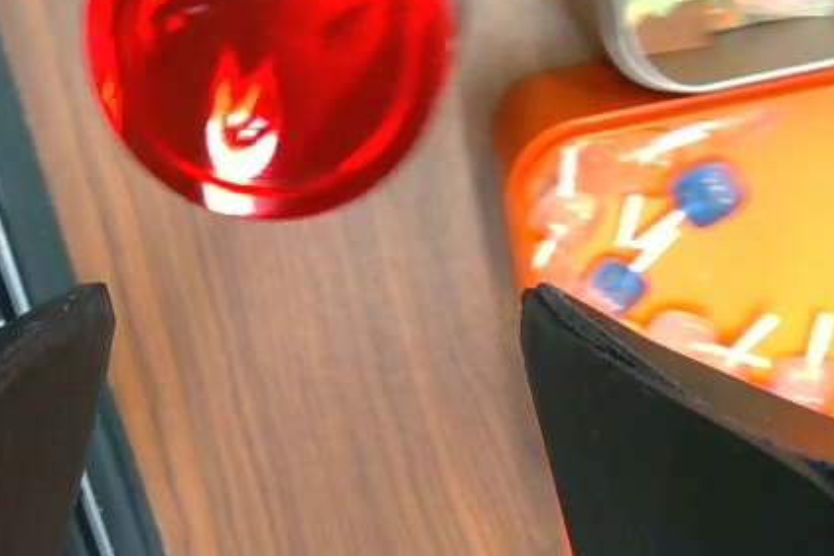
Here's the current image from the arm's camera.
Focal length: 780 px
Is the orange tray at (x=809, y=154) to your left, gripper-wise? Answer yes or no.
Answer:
no
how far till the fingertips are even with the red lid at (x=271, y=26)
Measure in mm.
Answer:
29 mm
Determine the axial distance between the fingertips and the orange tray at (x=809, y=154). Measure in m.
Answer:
0.095 m
